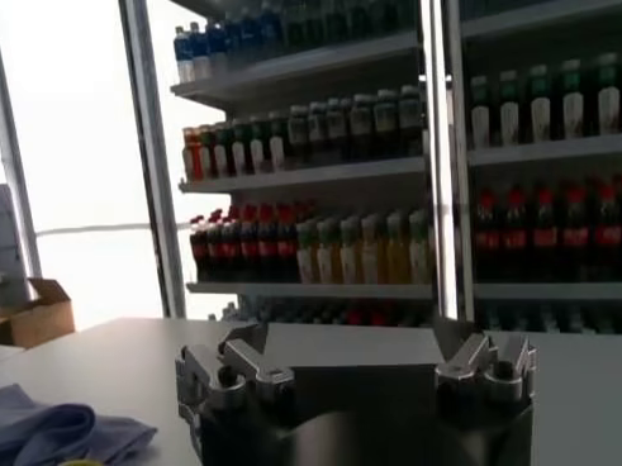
please estimate depth for the spot at <479, 39>
I need it in m. Digits only.
Answer:
1.11
How far is the spot at <380, 170> from the spot at <85, 20>, in m? Digits only.
Answer:
2.21
Distance of the spot at <51, 139> from camera < 1 m?
Answer:
no
